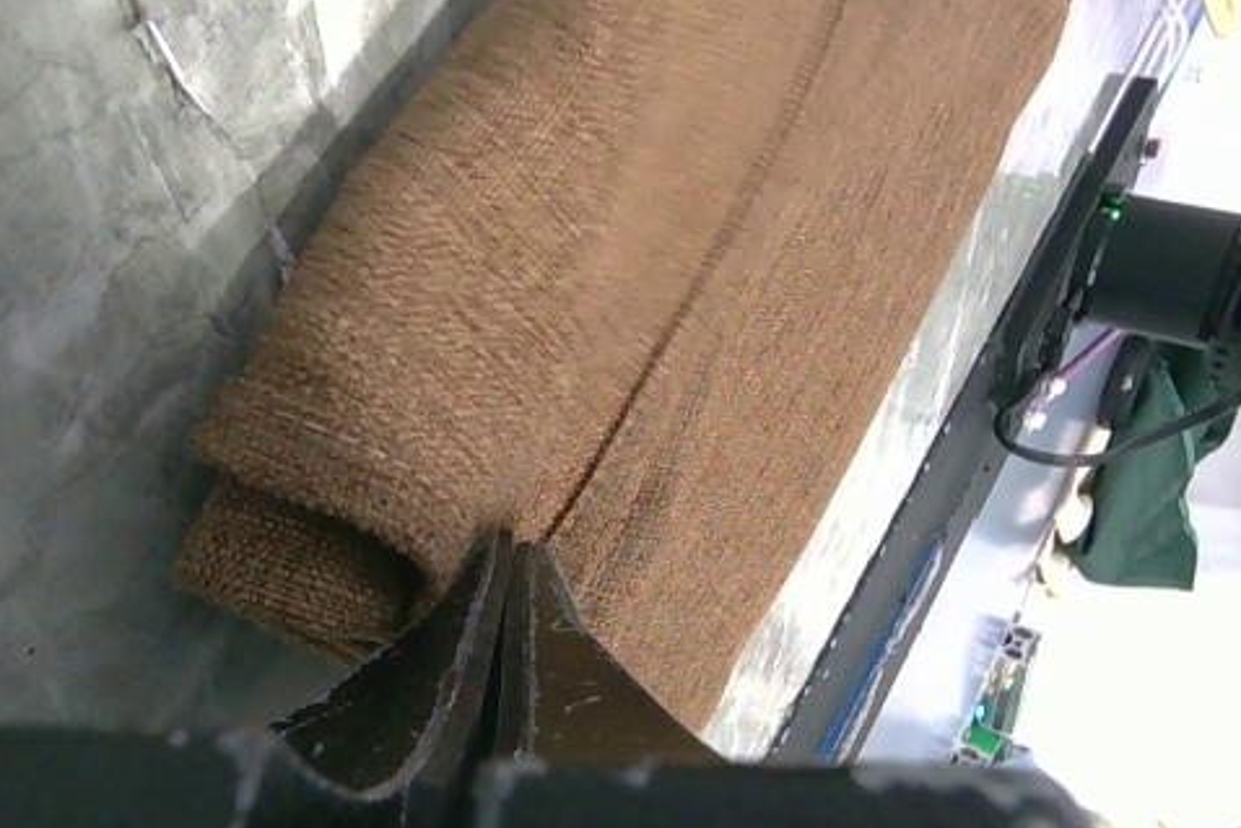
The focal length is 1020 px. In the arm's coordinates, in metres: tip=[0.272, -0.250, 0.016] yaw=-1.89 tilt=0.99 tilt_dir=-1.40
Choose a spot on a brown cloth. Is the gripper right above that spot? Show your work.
Brown cloth: pixel (598, 312)
Where the gripper would land: (466, 543)
Offset right in the image ≈ 0.016 m
Offset up in the image ≈ 0.035 m
Image right, in the arm's axes = (cos(yaw), sin(yaw)) = (cos(-1.89), sin(-1.89)) = (-0.314, -0.949)
Image up, in the arm's axes = (-sin(yaw), cos(yaw)) = (0.949, -0.314)
Move = offset right * image right + offset up * image up = 0.016 * (-0.314, -0.949) + 0.035 * (0.949, -0.314) = (0.028, -0.026) m
Target = tip + move = (0.272, -0.250) + (0.028, -0.026) = (0.300, -0.276) m
Distance to move = sqrt(0.028^2 + (-0.026)^2) = 0.038 m
Lined up (within 0.02 m)? 0.038 >= 0.02, so no
